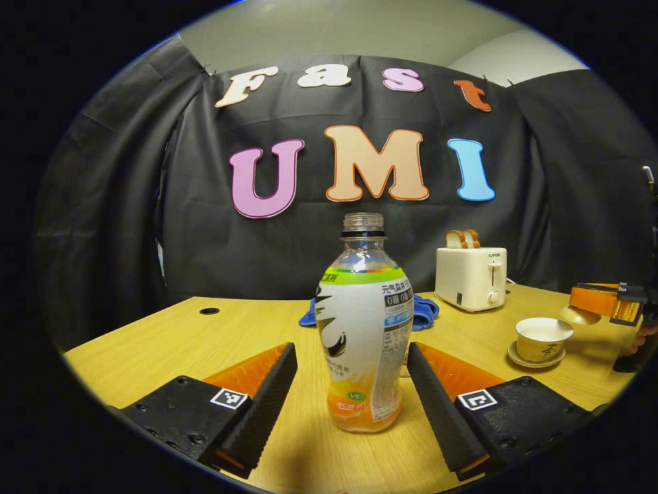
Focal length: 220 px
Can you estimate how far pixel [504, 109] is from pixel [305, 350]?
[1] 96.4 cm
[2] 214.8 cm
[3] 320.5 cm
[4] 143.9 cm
[4] 143.9 cm
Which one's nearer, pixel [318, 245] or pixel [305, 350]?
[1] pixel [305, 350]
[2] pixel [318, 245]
[1] pixel [305, 350]
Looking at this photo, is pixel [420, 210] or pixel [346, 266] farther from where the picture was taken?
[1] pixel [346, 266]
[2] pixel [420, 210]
[2] pixel [420, 210]
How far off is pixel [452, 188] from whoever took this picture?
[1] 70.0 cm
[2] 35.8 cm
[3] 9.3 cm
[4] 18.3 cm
[1] 70.0 cm
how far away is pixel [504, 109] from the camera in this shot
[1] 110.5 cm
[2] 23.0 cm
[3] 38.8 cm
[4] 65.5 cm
[4] 65.5 cm
